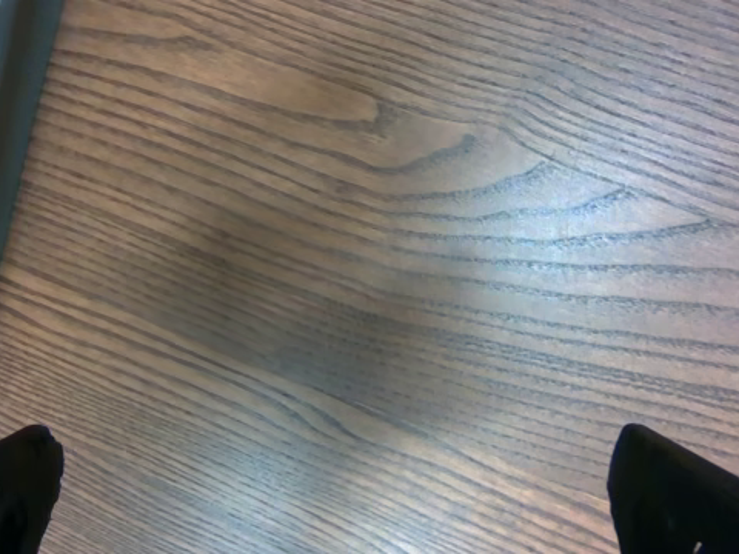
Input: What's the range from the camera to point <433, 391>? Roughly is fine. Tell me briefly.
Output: From the viewpoint of this photo, point <433, 391> is 22 centimetres away.
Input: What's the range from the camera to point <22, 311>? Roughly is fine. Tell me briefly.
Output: From the viewpoint of this photo, point <22, 311> is 22 centimetres away.
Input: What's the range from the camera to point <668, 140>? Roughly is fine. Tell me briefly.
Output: From the viewpoint of this photo, point <668, 140> is 20 centimetres away.
